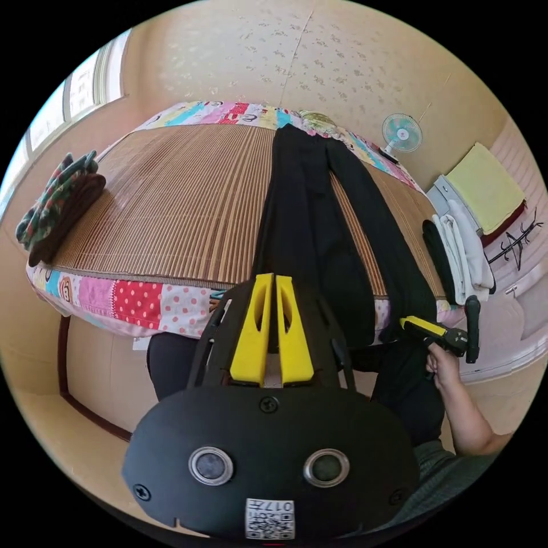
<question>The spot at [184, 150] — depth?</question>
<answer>454 mm</answer>
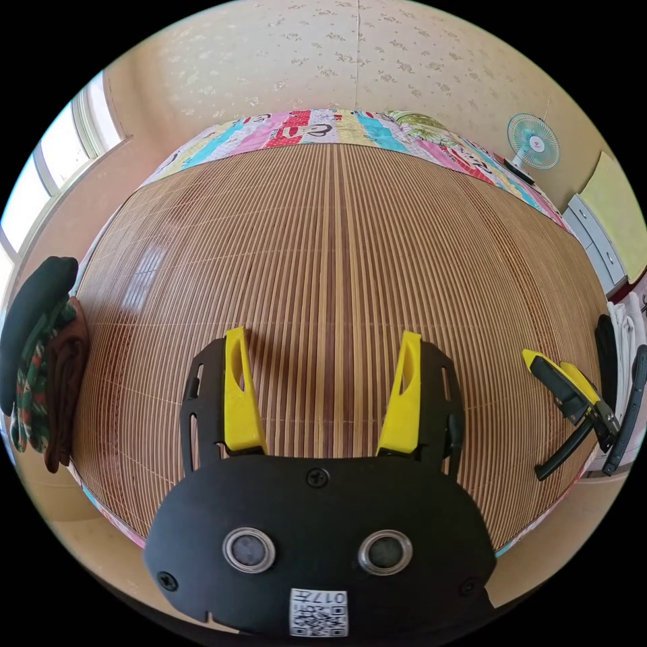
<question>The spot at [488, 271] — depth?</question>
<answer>237 mm</answer>
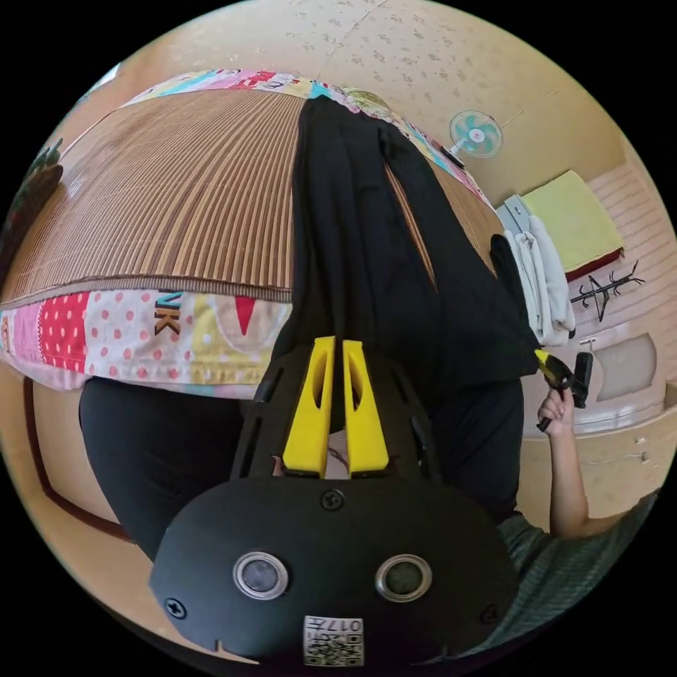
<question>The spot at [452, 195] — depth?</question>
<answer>599 mm</answer>
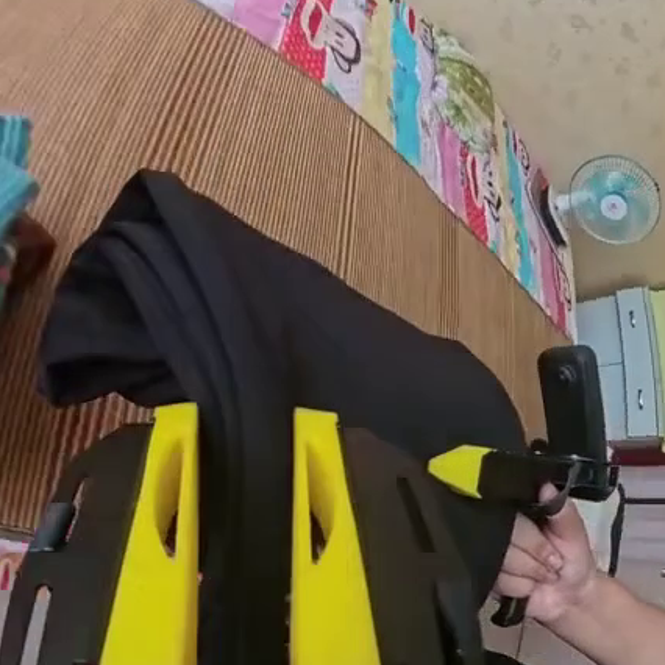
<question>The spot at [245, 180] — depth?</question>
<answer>635 mm</answer>
